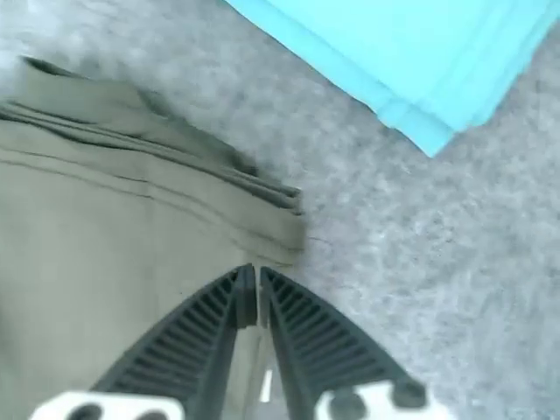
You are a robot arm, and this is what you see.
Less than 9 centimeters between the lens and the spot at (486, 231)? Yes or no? no
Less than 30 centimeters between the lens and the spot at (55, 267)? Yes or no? yes
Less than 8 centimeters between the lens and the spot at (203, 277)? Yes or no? no
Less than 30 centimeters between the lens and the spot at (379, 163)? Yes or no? yes
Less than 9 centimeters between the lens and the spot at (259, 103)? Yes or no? no
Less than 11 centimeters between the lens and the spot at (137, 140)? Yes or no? no
